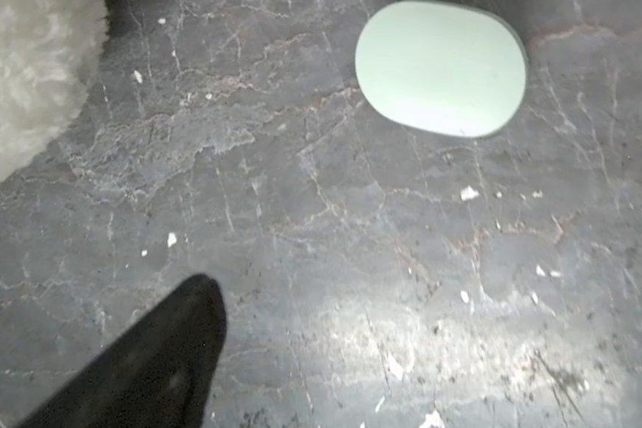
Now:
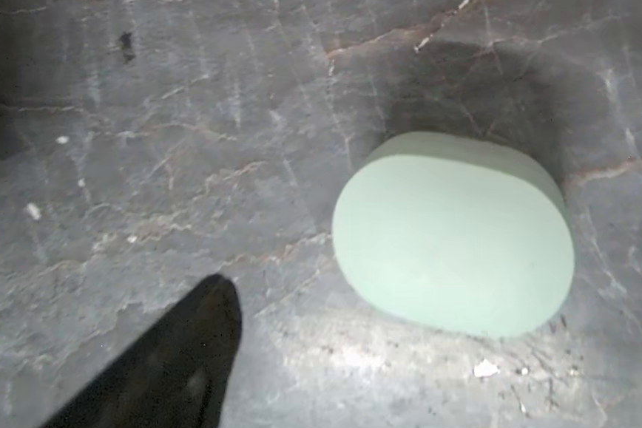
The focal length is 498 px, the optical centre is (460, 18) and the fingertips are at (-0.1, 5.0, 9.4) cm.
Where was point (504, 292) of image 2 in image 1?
[476, 100]
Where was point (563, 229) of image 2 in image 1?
[517, 52]
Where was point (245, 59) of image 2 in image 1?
out of view
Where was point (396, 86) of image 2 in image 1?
out of view
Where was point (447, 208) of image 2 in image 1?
[436, 39]
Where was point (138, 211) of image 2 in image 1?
[214, 74]
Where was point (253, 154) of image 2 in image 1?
[300, 27]
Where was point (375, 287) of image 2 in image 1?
[384, 103]
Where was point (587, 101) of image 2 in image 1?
out of view
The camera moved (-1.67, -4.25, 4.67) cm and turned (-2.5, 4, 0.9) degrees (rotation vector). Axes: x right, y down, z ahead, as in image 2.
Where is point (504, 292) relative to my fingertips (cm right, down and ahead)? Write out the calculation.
In image 1: (476, 100)
Lens distortion: small
Without the rotation = (476, 100) rotated by (2.5, -4, -0.9) degrees = (442, 78)
Disparity in y = 78 - 292 = -214 px
Pixels from centre = 78 - 18 = 60 px
Depth = (focal length × move down - pixels from centre × move ahead) / disparity = (498 × (-4.25) - 60 × 4.67) / (-214) = (-2116.5 - 280.2) / (-214) = -2396.7 / (-214) = 11.2 cm
Right of the camera ≈ 1.0 cm
Down from the camera ≈ 5.8 cm
From the fingertips = (right, down, depth) - fingertips = (1.0, 5.8, 11.2) - (-0.1, 5.0, 9.4) = (1.1, 0.8, 1.8) cm
Would closing now pinch that exact spot? maybe
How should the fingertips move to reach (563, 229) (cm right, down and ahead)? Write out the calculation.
In image 1: (517, 52)
Lens distortion: small
Without the rotation = (517, 52) rotated by (2.5, -4, -0.9) degrees = (482, 29)
Disparity in y = 29 - 229 = -200 px
Pixels from centre = 29 - 18 = 11 px
Depth = (focal length × move down - pixels from centre × move ahead) / disparity = (498 × (-4.25) - 11 × 4.67) / (-200) = (-2116.5 - 51.37) / (-200) = -2167.87 / (-200) = 10.8 cm
Right of the camera ≈ 2.2 cm
Down from the camera ≈ 4.3 cm
From the fingertips = (right, down, depth) - fingertips = (2.2, 4.3, 10.8) - (-0.1, 5.0, 9.4) = (2.3, -0.7, 1.4) cm
Would closing now pinch that exact spot? no
